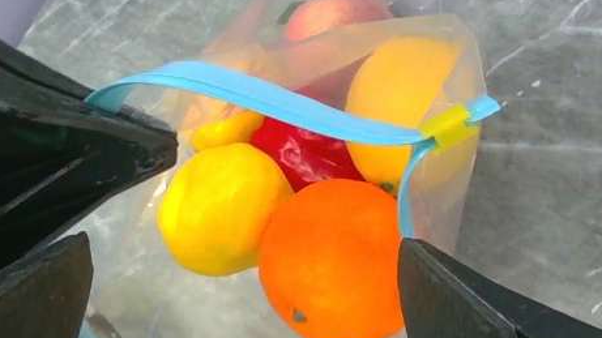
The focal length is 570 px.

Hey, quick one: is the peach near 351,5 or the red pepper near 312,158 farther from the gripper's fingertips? peach
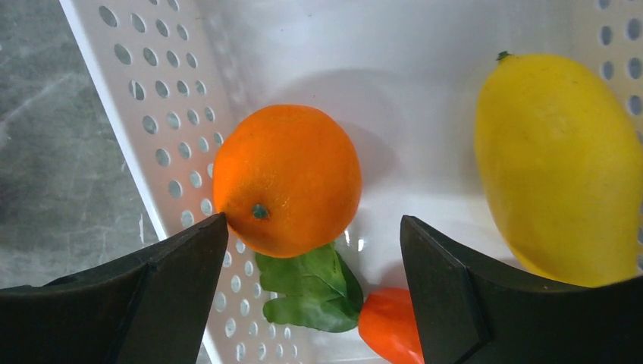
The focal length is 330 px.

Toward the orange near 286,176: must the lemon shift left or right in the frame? left
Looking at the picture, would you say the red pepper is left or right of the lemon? left
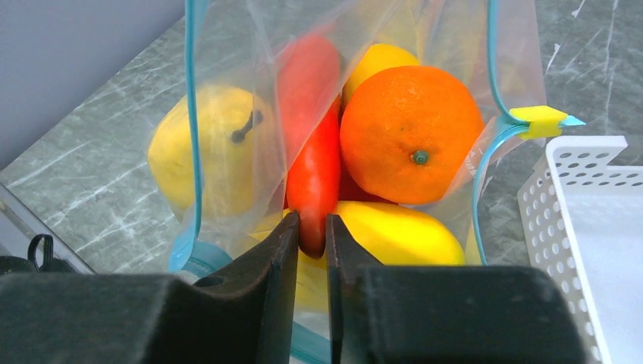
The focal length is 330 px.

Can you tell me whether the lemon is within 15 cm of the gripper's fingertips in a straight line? Yes
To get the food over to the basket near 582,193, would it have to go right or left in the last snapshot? right
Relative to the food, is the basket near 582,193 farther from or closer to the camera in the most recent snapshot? farther
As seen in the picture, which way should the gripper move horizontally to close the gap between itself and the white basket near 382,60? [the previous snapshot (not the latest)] right
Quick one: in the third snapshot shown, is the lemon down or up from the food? up
